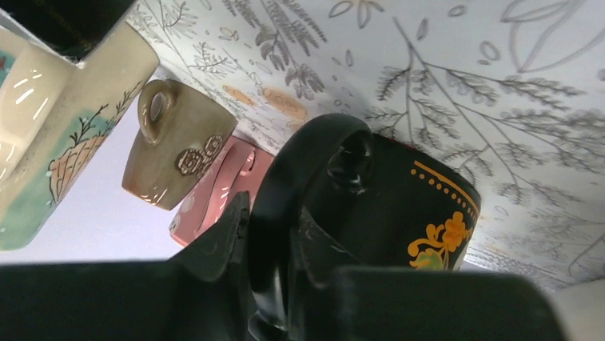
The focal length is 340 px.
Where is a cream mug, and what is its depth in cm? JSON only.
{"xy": [30, 110], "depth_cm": 13.6}
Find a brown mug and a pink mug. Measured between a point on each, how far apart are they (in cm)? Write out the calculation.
Brown mug: at (185, 130), depth: about 24.5 cm
Pink mug: at (235, 174), depth: about 32.8 cm
Gap in the image plane: about 4.5 cm
Depth gap = 32.8 - 24.5 = 8.3 cm
Total distance = sqrt(gap in the image plane^2 + depth gap^2) = sqrt(4.5^2 + 8.3^2) = 9.4 cm
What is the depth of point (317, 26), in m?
0.105
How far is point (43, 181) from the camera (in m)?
0.182
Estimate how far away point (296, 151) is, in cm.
11.7
